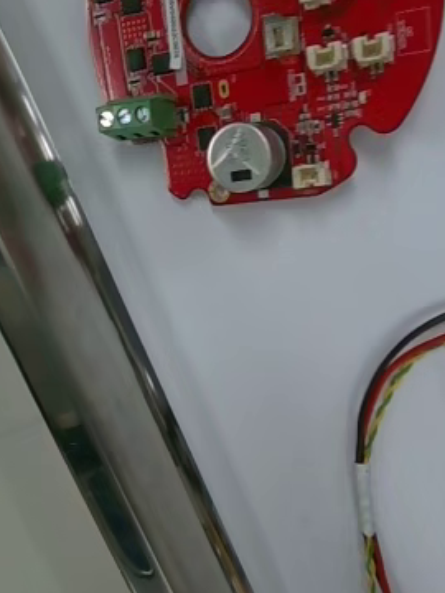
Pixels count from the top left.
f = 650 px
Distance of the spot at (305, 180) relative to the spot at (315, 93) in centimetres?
2.1 centimetres

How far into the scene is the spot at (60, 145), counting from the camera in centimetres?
18.6 centimetres

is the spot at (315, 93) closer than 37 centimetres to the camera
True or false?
true

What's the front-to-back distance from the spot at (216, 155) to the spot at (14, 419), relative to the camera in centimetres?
5.6 centimetres

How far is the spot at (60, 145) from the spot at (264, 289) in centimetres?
7.0 centimetres

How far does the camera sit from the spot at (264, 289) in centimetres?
18.3 centimetres

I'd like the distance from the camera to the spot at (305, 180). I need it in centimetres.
16.3 centimetres

